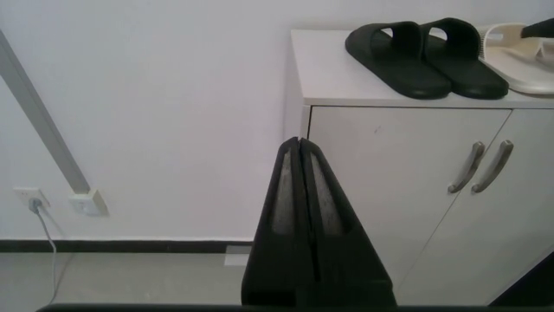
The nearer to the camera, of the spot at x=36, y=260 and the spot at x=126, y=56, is the spot at x=126, y=56.
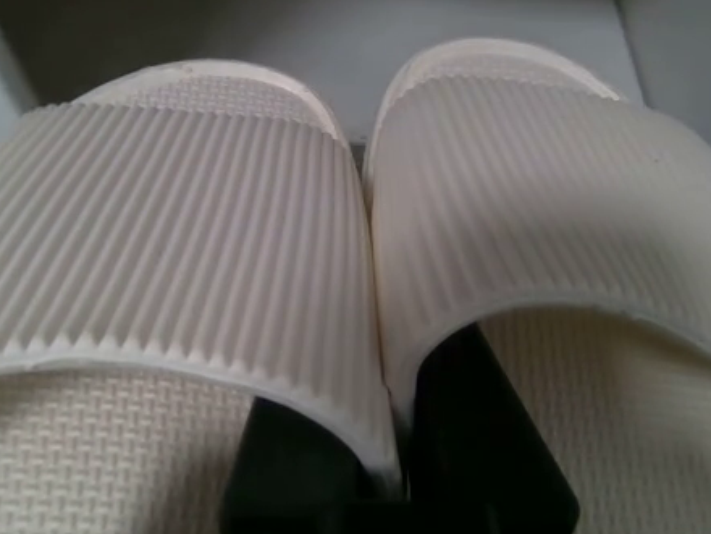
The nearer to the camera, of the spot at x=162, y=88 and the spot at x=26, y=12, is the spot at x=162, y=88.
